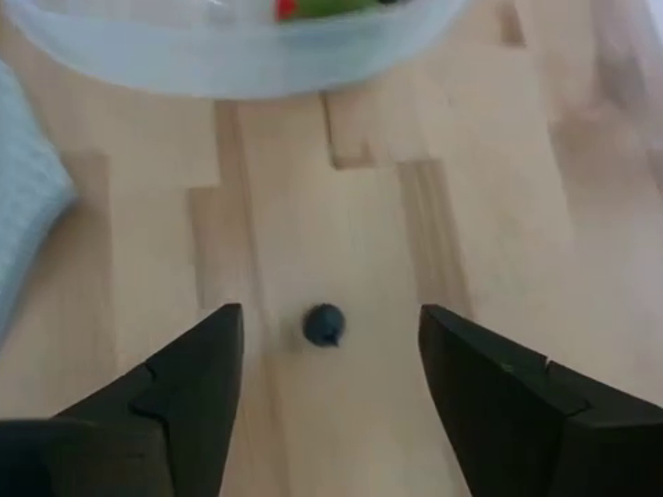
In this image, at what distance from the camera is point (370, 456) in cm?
15.7

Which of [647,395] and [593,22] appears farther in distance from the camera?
[593,22]

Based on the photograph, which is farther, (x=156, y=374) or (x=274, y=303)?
(x=274, y=303)

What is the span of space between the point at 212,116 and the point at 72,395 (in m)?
0.118

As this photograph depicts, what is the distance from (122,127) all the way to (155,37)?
53 mm

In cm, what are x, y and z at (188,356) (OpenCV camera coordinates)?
(-2.4, 1.8, 7.3)

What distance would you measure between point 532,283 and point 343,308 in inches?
2.81

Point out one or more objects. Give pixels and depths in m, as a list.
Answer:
- dark berry [323, 325]: 0.162 m

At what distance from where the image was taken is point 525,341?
0.552 feet

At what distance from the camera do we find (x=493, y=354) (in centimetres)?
8.2

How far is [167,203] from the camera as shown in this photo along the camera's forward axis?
17.0 centimetres

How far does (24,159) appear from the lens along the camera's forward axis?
158 mm

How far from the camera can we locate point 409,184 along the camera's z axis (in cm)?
17.8

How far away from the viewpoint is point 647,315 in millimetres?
173

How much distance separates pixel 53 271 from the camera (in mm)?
163

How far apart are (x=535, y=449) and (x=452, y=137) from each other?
0.137 m

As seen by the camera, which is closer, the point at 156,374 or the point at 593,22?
the point at 156,374

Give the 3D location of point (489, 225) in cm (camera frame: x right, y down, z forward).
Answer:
(6.0, -0.9, 17.6)
